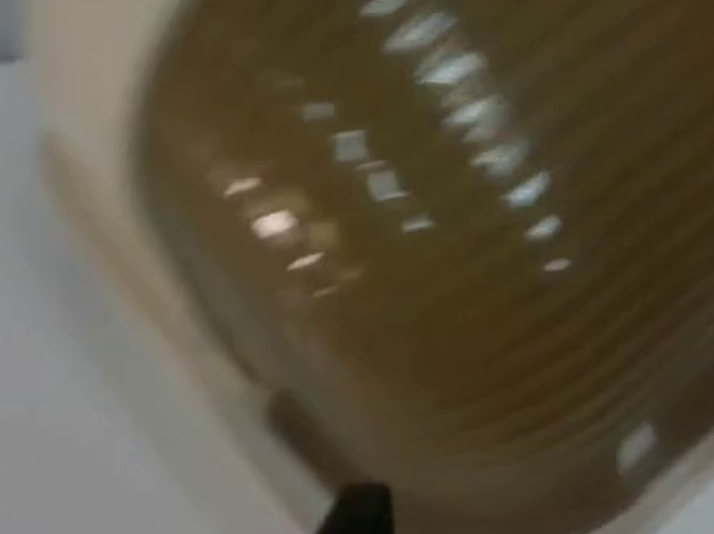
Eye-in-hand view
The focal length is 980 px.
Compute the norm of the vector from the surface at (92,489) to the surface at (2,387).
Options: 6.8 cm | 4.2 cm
6.8 cm
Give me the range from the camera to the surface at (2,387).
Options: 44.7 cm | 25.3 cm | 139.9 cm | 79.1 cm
44.7 cm
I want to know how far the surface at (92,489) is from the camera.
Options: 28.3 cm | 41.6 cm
41.6 cm
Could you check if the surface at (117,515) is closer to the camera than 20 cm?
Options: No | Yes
No
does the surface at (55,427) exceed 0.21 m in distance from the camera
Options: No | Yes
Yes
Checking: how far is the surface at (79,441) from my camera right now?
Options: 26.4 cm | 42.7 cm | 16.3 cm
42.7 cm
